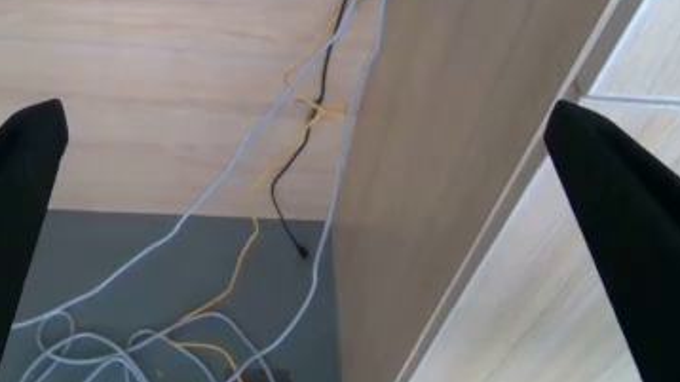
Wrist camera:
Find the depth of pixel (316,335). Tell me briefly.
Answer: The depth is 1190 mm.
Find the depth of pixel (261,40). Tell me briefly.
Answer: The depth is 975 mm.
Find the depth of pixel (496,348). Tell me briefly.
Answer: The depth is 700 mm.
